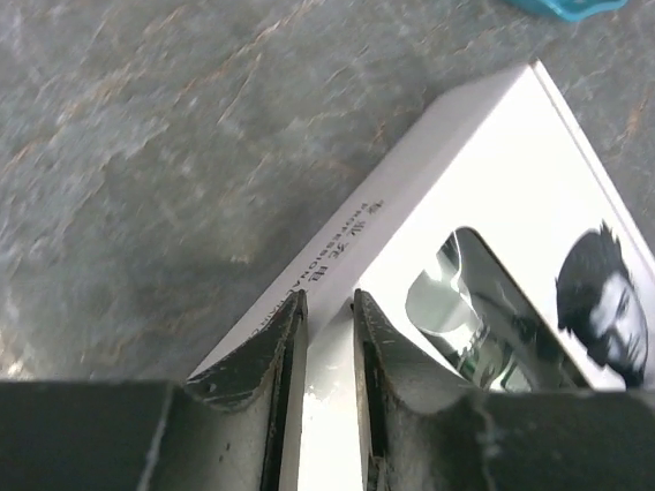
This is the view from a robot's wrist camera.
Q: Tell me the distance from the camera to point column 233, row 249. In m, please.
A: 0.194
Q: Order point column 166, row 267 and point column 569, row 460 by distance to the camera: which is closest?
A: point column 569, row 460
Q: Is point column 51, row 490 farther from the camera than point column 528, row 249, or is it the other way around?
A: point column 528, row 249
Q: Give me the depth of point column 637, row 197. In m, please.
A: 0.326
Q: Estimate depth: point column 215, row 229. In m, please.
A: 0.190
Q: So how far is point column 528, row 249 from point column 233, row 249, in m?
A: 0.124
